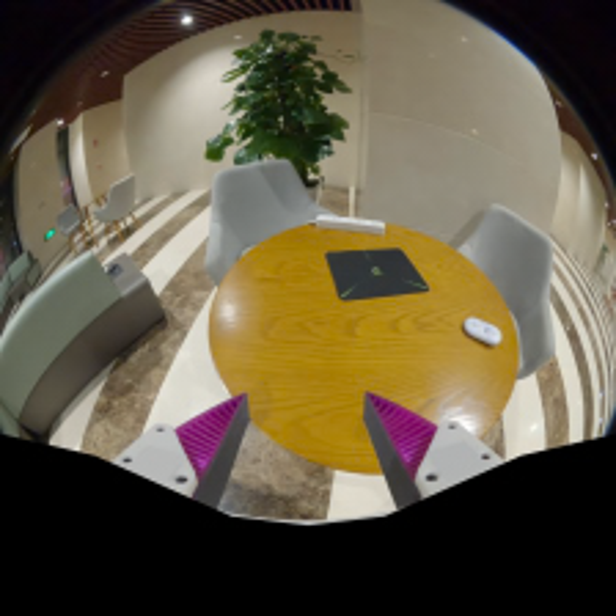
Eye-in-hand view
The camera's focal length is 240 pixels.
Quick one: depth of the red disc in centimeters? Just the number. Not in frame.
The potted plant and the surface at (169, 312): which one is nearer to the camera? potted plant
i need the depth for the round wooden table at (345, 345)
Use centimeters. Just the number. 46.2
